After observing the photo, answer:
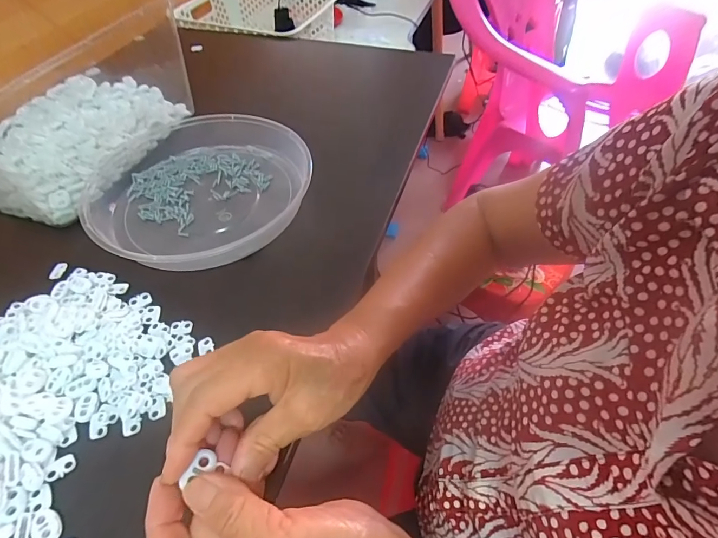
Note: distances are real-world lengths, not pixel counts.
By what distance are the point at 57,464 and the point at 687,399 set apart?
372 millimetres

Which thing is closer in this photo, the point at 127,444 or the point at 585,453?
the point at 585,453

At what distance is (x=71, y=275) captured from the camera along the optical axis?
387 mm

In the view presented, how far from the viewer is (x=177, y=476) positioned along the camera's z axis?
206mm

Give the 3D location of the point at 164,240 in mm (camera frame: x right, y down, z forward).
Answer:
(-204, -30, 416)

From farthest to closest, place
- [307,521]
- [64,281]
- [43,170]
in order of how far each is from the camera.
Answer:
1. [43,170]
2. [64,281]
3. [307,521]

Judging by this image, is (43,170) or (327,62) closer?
(43,170)

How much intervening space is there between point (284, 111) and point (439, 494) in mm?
733

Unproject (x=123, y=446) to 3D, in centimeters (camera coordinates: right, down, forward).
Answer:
(-17.1, 12.9, 28.8)

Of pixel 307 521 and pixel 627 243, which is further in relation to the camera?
pixel 627 243

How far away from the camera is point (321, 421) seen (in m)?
0.22

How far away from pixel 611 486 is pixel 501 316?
0.55 metres

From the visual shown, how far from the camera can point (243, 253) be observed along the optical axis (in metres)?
0.39

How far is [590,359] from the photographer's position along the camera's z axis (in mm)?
233

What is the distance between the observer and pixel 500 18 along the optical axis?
1.09m

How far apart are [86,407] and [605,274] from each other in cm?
37.7

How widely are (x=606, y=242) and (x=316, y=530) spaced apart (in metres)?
0.22

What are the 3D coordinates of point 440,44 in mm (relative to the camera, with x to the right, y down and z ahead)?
(340, -940, 1659)

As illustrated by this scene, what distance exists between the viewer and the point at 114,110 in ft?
1.74

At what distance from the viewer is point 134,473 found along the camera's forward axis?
0.913 feet

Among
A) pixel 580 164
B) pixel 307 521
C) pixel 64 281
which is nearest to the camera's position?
pixel 307 521

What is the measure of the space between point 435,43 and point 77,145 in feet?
5.00

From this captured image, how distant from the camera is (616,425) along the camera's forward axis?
8.32 inches
